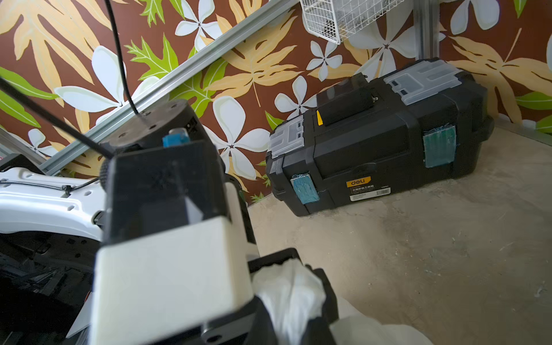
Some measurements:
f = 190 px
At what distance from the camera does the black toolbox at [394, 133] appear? The black toolbox at [394, 133] sits about 342 millimeters away.
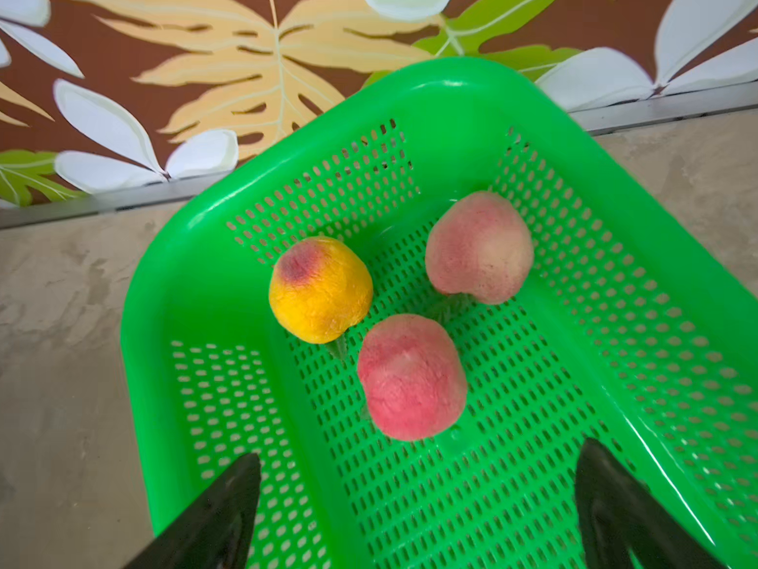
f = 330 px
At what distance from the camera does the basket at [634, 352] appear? The basket at [634, 352] sits about 187 millimeters away.
